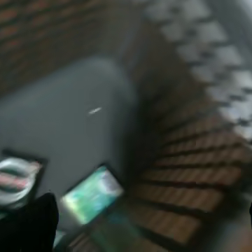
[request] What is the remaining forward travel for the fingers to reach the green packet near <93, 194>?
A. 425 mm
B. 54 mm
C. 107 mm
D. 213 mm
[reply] D
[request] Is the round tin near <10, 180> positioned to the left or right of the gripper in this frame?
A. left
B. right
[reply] A
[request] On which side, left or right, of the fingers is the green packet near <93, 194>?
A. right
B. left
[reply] B
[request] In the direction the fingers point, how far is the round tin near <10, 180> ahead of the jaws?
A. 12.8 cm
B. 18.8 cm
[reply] B
